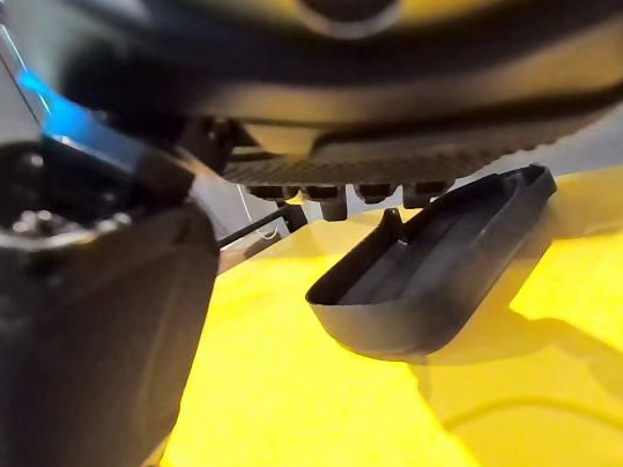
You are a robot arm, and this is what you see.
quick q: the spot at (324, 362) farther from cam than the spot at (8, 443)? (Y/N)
Y
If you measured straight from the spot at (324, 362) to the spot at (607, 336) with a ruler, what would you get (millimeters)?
160
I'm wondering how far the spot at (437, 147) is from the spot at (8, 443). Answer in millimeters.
78
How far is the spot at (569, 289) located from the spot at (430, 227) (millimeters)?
158
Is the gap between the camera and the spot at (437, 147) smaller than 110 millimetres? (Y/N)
Y
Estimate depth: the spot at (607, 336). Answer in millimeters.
167
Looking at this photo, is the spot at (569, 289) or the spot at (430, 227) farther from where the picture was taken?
spot at (430, 227)
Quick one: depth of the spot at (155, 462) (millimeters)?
74
